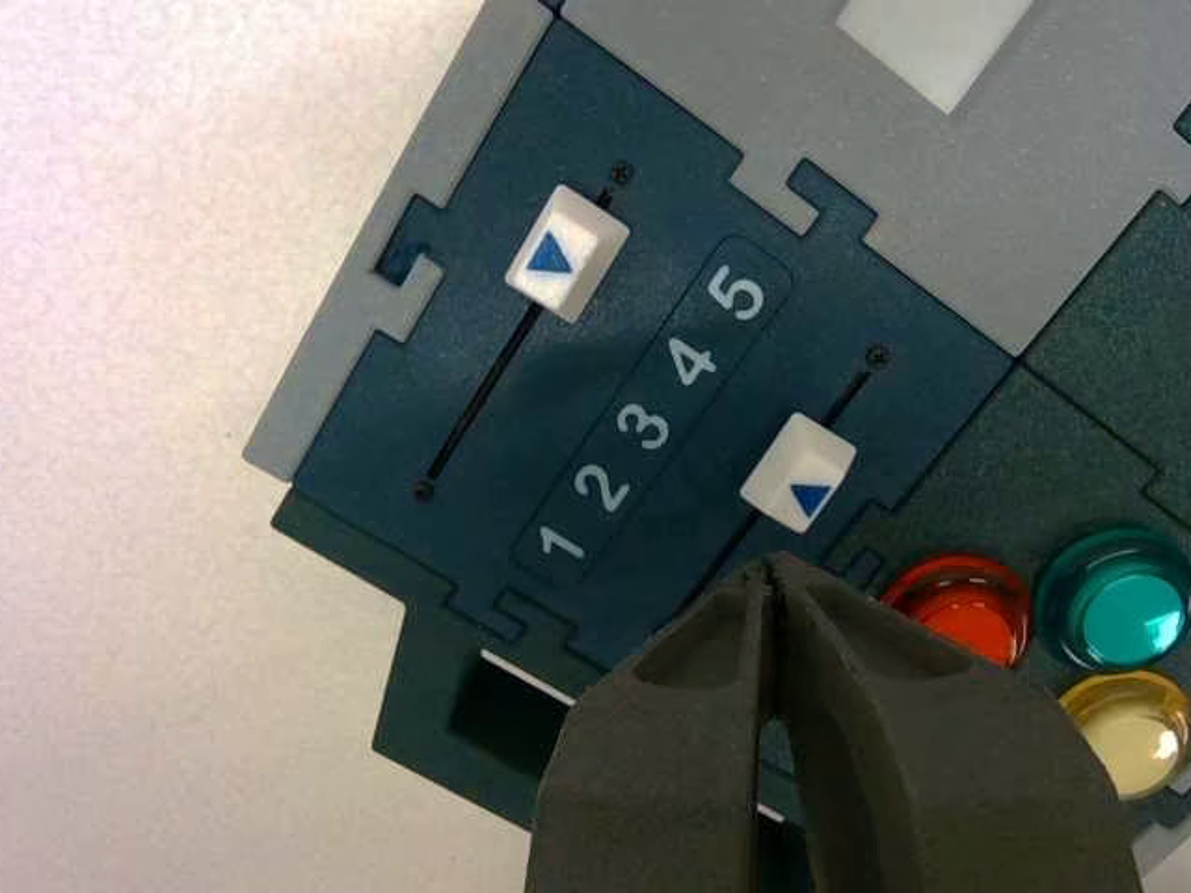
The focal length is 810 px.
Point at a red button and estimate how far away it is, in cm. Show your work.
Pixel: (961, 594)
Edge pixels: (910, 567), (1025, 629)
Size in pixels = √((1025 - 910)² + (629 - 567)²) = 131 px
Physical size ≈ 2.6 cm
Distance from the camera = focal length × physical size / size in pixels = 810 × 2.6 / 131 = 16.1 cm
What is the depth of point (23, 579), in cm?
26.0
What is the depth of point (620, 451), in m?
0.153
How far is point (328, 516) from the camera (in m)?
0.157
